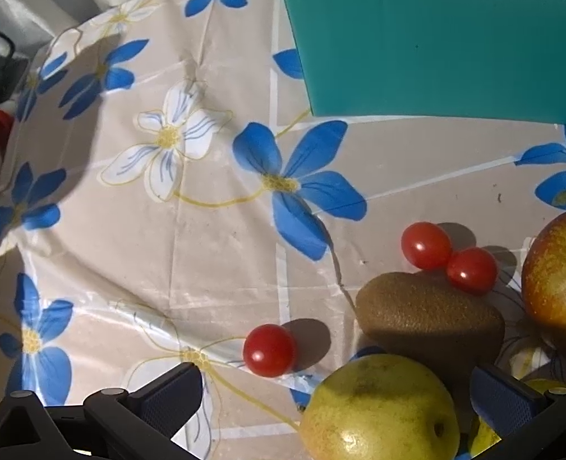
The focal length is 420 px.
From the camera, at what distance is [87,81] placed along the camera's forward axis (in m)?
0.38

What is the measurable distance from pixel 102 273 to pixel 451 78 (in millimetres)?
257

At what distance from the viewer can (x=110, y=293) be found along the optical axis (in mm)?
255

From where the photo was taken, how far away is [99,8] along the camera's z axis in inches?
17.41

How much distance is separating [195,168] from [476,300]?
0.20 m

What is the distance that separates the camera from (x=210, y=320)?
0.768 ft

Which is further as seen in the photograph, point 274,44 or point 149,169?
point 274,44

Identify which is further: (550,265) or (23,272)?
(23,272)

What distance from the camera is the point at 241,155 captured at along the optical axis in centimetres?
27.3

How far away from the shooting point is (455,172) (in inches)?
9.52

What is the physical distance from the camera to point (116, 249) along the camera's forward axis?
0.896 feet

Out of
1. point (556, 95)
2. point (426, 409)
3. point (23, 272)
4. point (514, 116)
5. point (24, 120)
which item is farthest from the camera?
point (24, 120)

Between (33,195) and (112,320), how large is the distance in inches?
6.35

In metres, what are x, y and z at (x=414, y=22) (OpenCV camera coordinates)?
(0.067, -0.113, 0.198)

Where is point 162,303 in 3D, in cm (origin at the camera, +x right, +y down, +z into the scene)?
(-7.4, 4.3, 24.6)

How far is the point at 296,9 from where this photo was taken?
0.20m

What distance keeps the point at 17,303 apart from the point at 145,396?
24.2cm

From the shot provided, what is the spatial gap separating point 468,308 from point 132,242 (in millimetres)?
212

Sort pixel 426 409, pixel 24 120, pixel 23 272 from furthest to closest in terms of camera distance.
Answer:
pixel 24 120 > pixel 23 272 > pixel 426 409

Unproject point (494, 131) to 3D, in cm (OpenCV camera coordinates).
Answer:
(13.8, -6.8, 24.9)

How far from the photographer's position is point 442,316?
168 mm

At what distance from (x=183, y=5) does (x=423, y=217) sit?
347 millimetres

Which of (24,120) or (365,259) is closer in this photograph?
(365,259)
